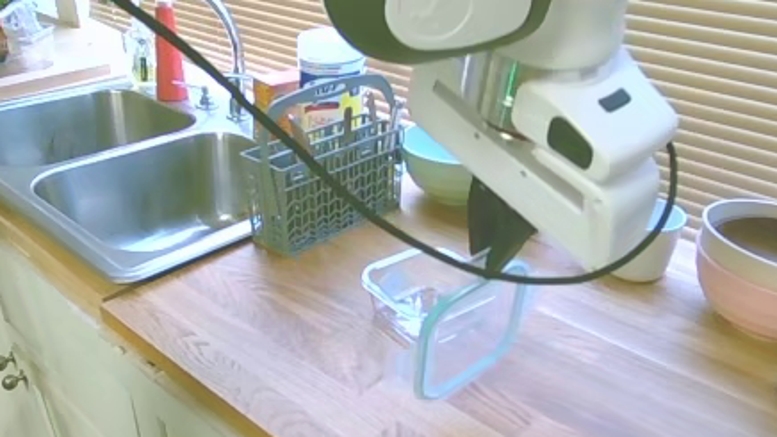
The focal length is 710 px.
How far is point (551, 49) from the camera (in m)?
0.37
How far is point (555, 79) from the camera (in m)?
0.38
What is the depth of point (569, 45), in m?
0.37
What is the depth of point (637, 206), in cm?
40.2
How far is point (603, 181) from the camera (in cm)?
38.3
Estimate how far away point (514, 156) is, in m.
0.46
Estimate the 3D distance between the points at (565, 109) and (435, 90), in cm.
13.4
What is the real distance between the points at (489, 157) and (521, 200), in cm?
3.7
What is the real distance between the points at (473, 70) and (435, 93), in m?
0.09
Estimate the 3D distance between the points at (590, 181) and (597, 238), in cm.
4.2
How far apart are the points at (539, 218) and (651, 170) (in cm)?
8.1
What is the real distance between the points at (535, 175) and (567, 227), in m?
0.04
